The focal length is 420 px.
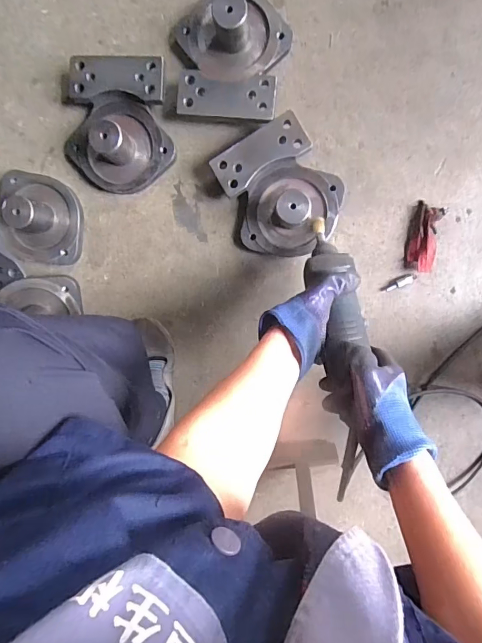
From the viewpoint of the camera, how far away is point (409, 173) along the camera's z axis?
0.64m

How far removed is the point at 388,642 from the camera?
5.84 inches

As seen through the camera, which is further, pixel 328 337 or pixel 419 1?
pixel 419 1

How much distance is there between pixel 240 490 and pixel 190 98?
545mm

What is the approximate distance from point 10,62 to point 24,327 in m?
0.61

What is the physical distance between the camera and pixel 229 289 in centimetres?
68.3

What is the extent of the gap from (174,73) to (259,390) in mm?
521

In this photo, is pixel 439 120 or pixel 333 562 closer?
pixel 333 562

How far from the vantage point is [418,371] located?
0.66 m

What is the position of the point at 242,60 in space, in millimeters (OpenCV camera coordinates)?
(3, -394, 628)

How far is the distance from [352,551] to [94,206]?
0.64 meters

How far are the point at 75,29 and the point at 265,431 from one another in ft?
2.27

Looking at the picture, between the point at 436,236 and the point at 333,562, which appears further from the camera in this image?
the point at 436,236

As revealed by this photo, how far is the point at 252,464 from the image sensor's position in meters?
0.36

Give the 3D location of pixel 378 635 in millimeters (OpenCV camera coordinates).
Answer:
(50, 114, 151)

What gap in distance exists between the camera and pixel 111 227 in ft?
2.26

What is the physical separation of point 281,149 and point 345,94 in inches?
5.54

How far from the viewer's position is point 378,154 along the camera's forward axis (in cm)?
64.1

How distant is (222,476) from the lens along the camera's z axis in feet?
1.08

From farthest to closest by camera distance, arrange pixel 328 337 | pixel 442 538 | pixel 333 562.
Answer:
1. pixel 328 337
2. pixel 442 538
3. pixel 333 562

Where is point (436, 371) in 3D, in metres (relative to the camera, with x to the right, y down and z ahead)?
(0.309, 0.079, 0.657)

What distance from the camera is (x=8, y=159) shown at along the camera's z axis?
68.5cm

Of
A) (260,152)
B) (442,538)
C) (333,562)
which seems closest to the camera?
(333,562)
